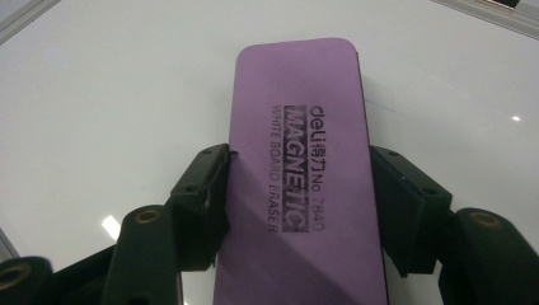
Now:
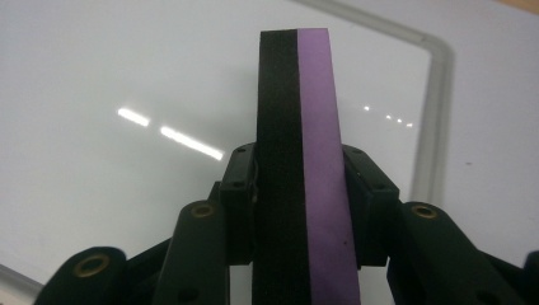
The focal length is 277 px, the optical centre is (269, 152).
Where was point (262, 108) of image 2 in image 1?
moved
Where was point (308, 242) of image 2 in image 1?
moved
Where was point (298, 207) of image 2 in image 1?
moved
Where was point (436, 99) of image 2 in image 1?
out of view
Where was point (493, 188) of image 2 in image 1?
out of view
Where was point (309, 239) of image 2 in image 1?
moved
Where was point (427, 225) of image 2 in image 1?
on the gripper
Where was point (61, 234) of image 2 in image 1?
out of view
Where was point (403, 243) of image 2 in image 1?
on the gripper
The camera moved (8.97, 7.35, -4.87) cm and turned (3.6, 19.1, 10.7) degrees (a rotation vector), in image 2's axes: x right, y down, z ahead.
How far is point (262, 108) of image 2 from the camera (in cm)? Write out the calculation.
In image 1: it moved, so can't triangulate
Depth ≈ 9.9 cm
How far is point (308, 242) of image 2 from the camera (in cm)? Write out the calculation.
In image 1: it moved, so can't triangulate
Depth ≈ 7.8 cm
